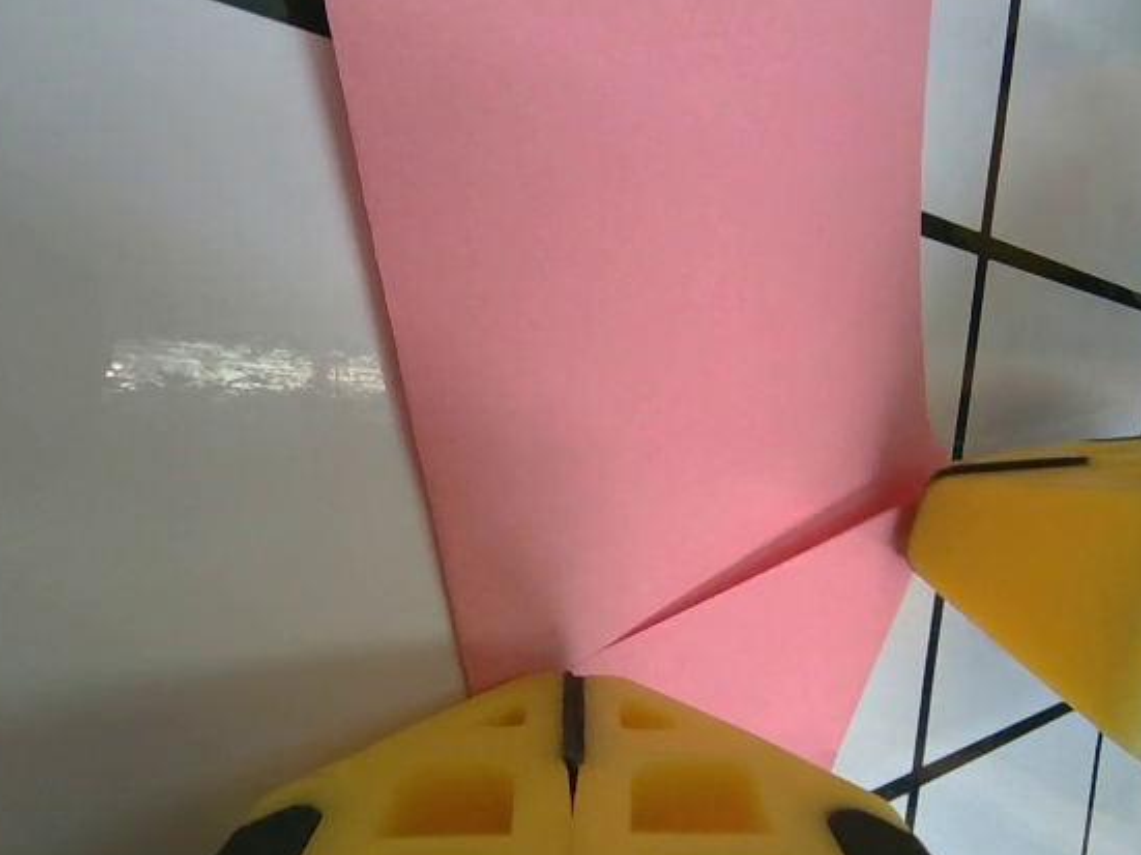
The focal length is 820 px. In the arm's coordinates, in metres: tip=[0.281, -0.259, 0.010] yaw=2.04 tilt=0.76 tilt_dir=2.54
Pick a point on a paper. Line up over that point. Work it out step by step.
Paper: pixel (636, 129)
Going straight down, the gripper lands at: (559, 708)
Error right in the image ≈ 0.010 m
Error up in the image ≈ 0.067 m
Image right, in the arm's axes = (cos(yaw), sin(yaw)) = (cos(2.04), sin(2.04)) = (-0.452, 0.892)
Image up, in the arm's axes = (-sin(yaw), cos(yaw)) = (-0.892, -0.452)
Move = error right · image right + error up · image up = 0.010 · (-0.452, 0.892) + 0.067 · (-0.892, -0.452) = (-0.064, -0.021) m
Target = tip + move = (0.281, -0.259) + (-0.064, -0.021) = (0.217, -0.280) m
Length of the move = √((-0.064)² + (-0.021)²) = 0.067 m
Lined up already (within 0.02 m)? 0.067 ≥ 0.02, so no
